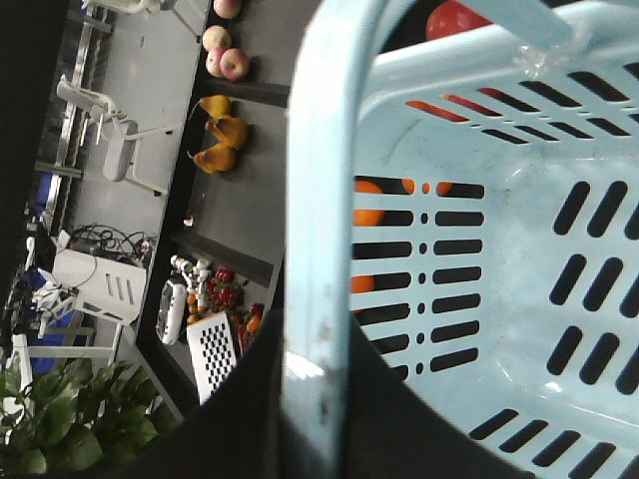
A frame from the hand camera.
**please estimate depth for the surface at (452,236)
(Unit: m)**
0.297 metres.

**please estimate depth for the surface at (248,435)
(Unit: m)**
0.070 metres.

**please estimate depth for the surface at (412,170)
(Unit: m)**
0.275 metres.

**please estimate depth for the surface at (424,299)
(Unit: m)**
0.287 metres.

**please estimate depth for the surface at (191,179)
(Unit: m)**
1.518 metres.

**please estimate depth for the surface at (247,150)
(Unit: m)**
1.277 metres.

